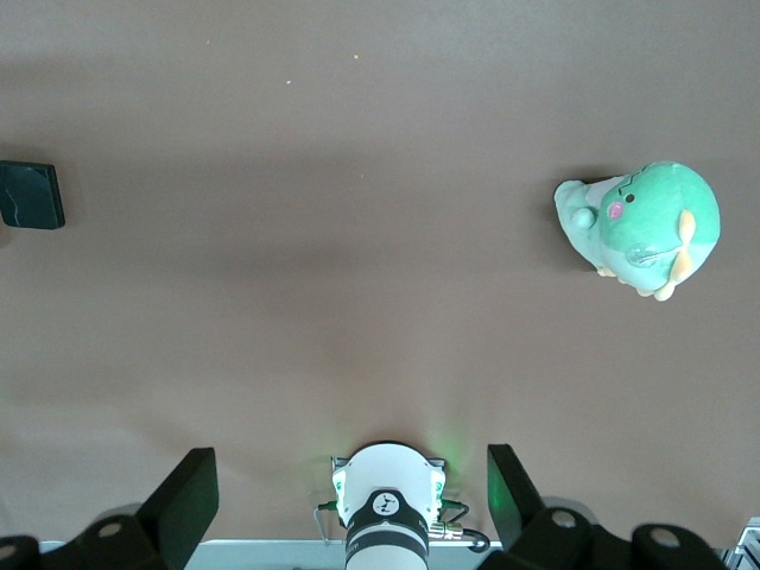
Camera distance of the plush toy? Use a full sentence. The plush toy appears at a camera distance of 41.8 centimeters.
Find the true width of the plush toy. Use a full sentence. Side to side, the width of the plush toy is about 16.1 centimeters.
